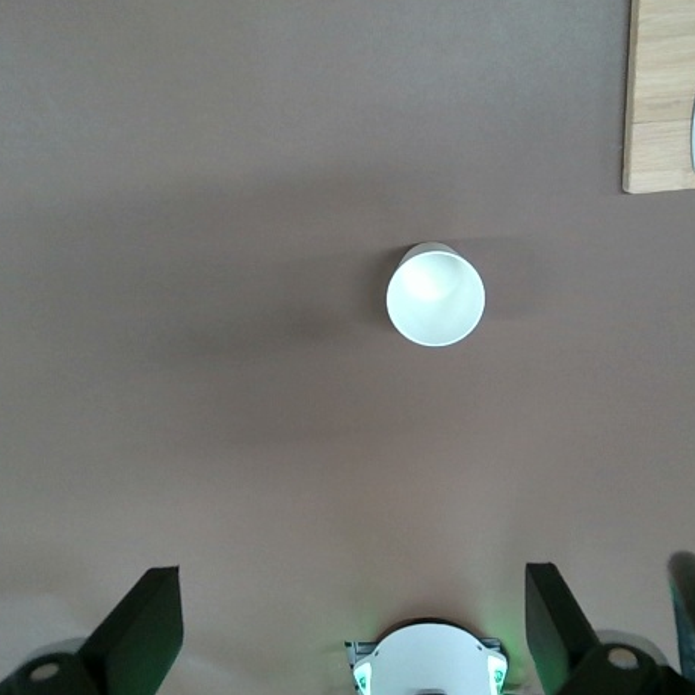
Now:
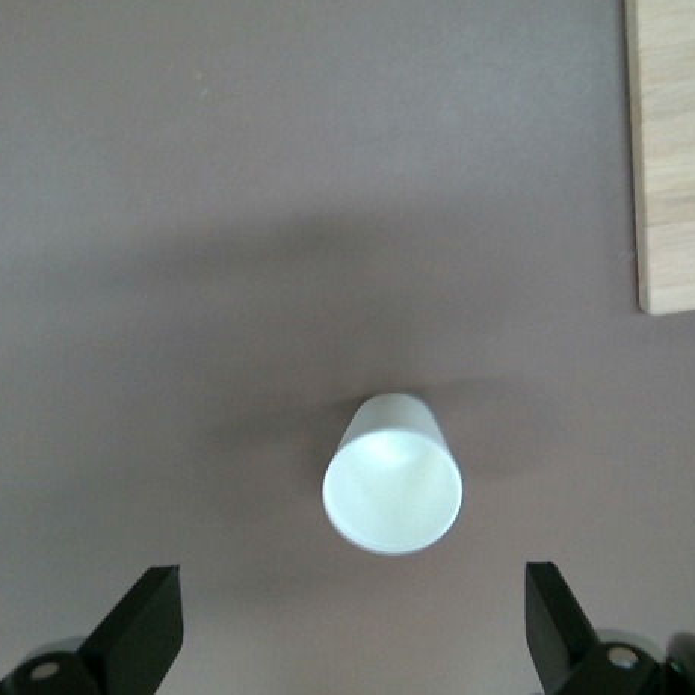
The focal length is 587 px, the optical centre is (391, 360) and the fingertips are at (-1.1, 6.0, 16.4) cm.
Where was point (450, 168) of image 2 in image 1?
[493, 69]
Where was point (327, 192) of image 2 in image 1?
[399, 81]
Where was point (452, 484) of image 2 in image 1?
[478, 295]
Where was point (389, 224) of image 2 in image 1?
[442, 110]
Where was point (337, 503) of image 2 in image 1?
[396, 306]
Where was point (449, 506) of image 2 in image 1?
[475, 311]
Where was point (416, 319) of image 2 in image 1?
[456, 186]
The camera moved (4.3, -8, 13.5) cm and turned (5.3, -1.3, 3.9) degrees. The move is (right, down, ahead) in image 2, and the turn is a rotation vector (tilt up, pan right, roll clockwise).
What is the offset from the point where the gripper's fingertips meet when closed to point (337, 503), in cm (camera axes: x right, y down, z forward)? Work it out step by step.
In image 1: (396, 306)
Lens distortion: small
With the camera's turn undone = (396, 306) rotated by (-5.3, 1.3, -3.9) degrees = (407, 360)
Parallax in y = 360 − 503 = -143 px
Pixels from centre = 360 − 360 = 0 px
Depth = (focal length × move down − pixels from centre × move ahead) ÷ parallax = (587 × (-8) − 0 × 13.5) ÷ (-143) = (-4696 − 0) ÷ (-143) = -4696 ÷ (-143) = 32.8 cm
Right of the camera = (x − centre x) × depth ÷ focal length = (337 − 391) × 32.8 ÷ 587 = -3.0 cm
Down from the camera = (y − centre y) × depth ÷ focal length = (503 − 360) × 32.8 ÷ 587 = 8.0 cm
Offset = (right, down, depth) − fingertips = (-3.0, 8.0, 32.8) − (-1.1, 6.0, 16.4) = (-1.9, 2.0, 16.4) cm
If I closed now, would that point be between the fingertips? no
